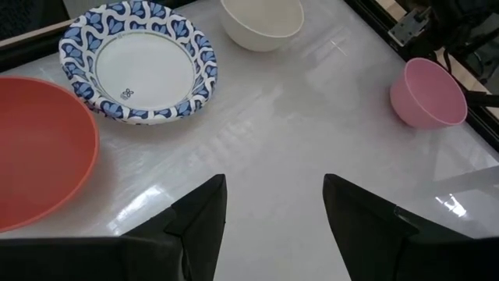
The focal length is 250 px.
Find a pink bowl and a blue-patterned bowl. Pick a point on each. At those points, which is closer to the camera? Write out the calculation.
Pink bowl: at (425, 75), depth: about 53.6 cm
Blue-patterned bowl: at (137, 55), depth: about 35.8 cm
Comparison: 35.8 < 53.6
Answer: blue-patterned bowl
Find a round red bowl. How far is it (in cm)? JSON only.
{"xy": [49, 140], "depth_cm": 28.7}
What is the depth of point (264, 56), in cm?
47.1
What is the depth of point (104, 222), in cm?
28.3
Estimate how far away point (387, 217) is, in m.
0.07
